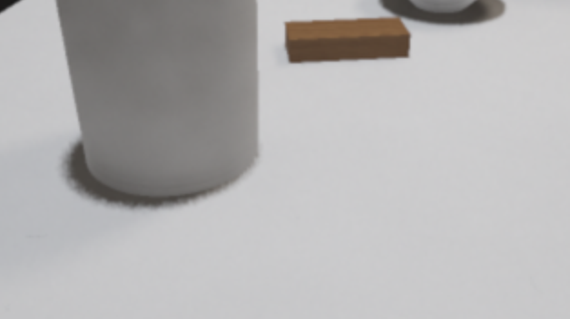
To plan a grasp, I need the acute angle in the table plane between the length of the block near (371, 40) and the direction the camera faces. 85°
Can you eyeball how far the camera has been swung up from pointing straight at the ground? 58°
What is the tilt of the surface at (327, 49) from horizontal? 90°
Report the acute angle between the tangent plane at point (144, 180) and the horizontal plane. 89°
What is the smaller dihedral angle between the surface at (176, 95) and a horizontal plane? 89°
